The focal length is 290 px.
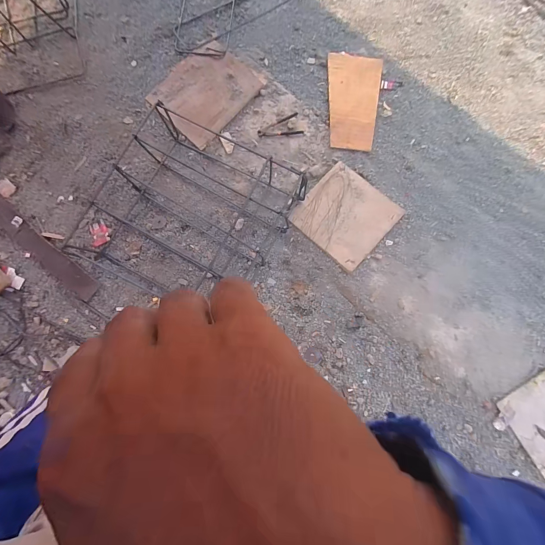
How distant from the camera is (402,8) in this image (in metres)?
1.473

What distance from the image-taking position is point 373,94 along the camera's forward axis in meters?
1.419

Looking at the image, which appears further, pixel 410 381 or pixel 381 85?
pixel 381 85

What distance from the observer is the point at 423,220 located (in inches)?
53.40

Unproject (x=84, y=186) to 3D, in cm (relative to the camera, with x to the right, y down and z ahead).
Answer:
(-92.5, -42.3, 141.7)

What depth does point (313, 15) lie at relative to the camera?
1.491m

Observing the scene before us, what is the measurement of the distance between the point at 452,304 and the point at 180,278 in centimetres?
127.1

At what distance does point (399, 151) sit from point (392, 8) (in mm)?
781

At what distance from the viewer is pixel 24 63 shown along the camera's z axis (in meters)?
1.512

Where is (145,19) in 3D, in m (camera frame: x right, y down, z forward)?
(-0.674, -1.337, 1.524)

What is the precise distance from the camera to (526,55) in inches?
55.03

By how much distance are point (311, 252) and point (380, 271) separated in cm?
33.4

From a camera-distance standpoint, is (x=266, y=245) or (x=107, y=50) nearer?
(x=266, y=245)

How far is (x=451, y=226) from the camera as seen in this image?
135.5 cm

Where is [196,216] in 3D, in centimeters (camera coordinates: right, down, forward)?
(-36.6, -27.1, 138.4)

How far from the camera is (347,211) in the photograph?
4.455ft

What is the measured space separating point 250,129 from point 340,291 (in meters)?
0.915

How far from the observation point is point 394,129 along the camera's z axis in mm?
1417

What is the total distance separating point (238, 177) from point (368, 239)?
27.23 inches

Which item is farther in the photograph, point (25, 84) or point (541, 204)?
point (25, 84)

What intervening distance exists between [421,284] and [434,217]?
0.325 m
